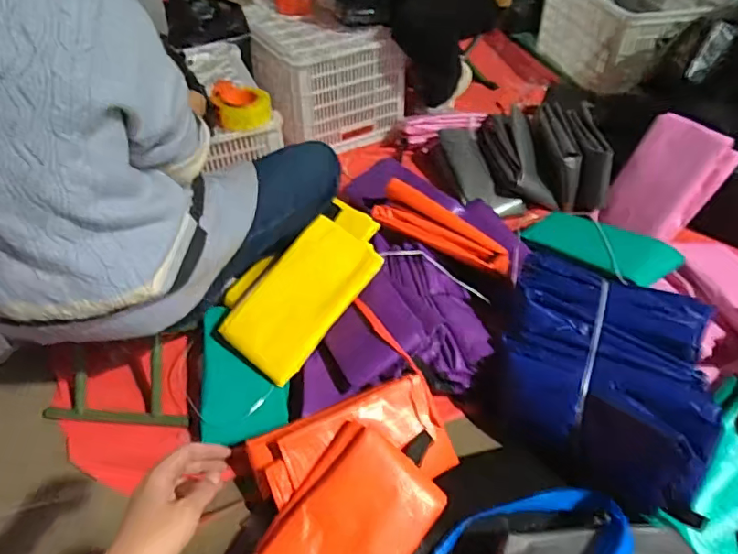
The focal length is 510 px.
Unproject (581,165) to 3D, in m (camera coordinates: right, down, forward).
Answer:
(0.536, -0.283, 1.324)

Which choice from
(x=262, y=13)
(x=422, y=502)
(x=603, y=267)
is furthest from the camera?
(x=262, y=13)

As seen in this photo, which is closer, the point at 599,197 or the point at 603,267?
the point at 603,267

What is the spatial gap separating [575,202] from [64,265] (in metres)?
1.212

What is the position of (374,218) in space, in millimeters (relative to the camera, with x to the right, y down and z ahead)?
(10, -128, 1116)

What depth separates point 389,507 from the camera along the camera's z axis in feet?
2.533

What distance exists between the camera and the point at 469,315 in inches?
39.53

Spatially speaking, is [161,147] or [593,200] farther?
[593,200]

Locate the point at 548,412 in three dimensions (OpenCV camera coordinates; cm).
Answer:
(30.4, 23.0, 88.8)

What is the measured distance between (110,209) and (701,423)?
2.832 feet

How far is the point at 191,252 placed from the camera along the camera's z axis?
0.717 m

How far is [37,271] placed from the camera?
0.590m

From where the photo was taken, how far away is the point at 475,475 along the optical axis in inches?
37.92

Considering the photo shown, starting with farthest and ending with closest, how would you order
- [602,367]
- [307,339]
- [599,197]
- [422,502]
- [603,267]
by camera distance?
[599,197]
[603,267]
[307,339]
[602,367]
[422,502]

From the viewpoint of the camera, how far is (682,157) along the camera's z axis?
4.009ft

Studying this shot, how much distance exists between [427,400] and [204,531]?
43.3 centimetres

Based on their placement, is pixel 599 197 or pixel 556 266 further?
pixel 599 197

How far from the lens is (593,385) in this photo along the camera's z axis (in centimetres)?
84.6

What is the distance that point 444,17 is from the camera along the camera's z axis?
163.3cm

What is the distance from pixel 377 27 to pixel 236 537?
4.570 feet

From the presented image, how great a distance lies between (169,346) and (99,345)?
169 millimetres

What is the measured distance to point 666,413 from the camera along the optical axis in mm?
788

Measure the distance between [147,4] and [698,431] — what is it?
6.117 feet
